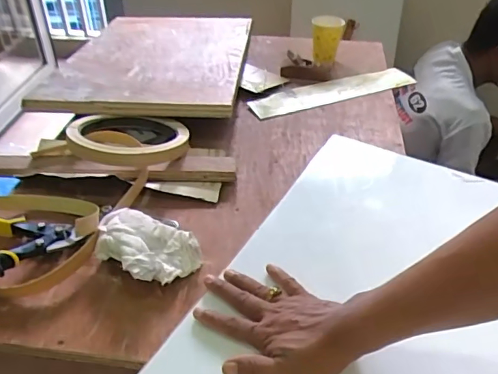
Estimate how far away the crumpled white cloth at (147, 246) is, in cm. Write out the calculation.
Edges: (99, 224), (201, 266)
Real span: about 13.8 cm
Span in the image = sqrt((201 - 99)^2 + (266 - 224)^2) = 110 px
Focal length: about 480 px
Distance = focal length * real span / span in the image = 480 * 13.8 / 110 = 60.2 cm
